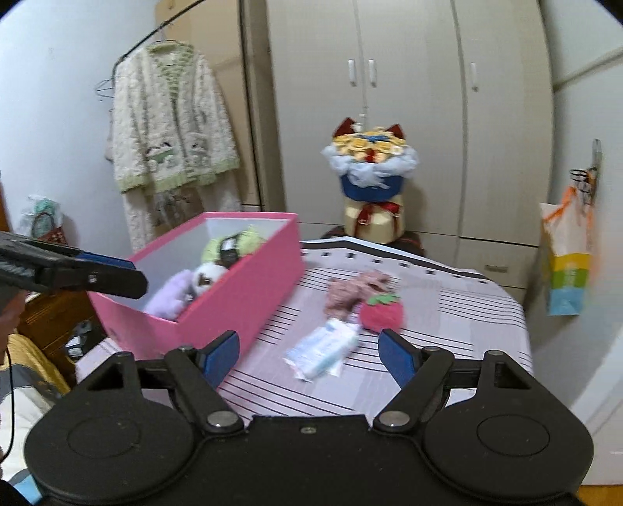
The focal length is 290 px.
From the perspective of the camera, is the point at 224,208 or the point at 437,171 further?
the point at 224,208

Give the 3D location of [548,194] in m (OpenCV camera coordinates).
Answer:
(0.860, -0.271, 0.745)

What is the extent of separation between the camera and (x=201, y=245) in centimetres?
53.4

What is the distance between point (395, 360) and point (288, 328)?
0.290 metres

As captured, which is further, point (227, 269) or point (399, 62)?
point (399, 62)

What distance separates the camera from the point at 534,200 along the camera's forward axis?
78.2 centimetres

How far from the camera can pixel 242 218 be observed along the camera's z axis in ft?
1.633

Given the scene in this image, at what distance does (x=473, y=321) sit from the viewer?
0.368 meters

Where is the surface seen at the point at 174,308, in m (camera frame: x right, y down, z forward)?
(-0.157, 0.046, 0.317)

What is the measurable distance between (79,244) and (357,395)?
161.4 centimetres

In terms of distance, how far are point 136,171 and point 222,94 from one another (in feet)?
1.896

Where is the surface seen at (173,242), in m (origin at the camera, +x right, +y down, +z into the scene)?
(-0.231, -0.047, 0.464)

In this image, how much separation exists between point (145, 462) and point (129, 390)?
28mm

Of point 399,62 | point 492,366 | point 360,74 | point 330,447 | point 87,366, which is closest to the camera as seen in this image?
point 330,447

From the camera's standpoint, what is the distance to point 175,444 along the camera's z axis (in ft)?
0.145

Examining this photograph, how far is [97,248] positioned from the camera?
1324mm

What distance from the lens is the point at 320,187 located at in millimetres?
1095

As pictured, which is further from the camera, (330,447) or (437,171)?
(437,171)

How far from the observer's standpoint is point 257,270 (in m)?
0.359

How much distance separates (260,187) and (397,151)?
0.470 metres

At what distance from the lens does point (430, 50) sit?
695mm

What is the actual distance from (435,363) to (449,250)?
1054mm

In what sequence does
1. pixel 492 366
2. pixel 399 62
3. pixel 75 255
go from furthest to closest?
pixel 399 62, pixel 75 255, pixel 492 366
